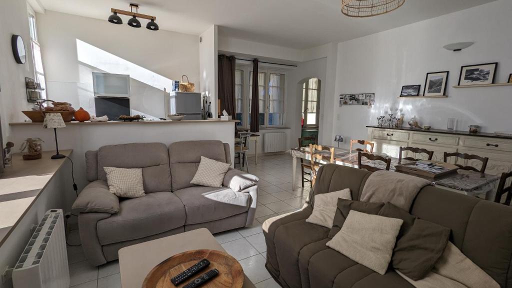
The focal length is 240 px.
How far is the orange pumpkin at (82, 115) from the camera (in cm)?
282.7
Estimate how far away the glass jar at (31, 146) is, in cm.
227.5
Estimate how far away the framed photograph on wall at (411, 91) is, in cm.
444.1
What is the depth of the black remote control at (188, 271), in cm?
130.4
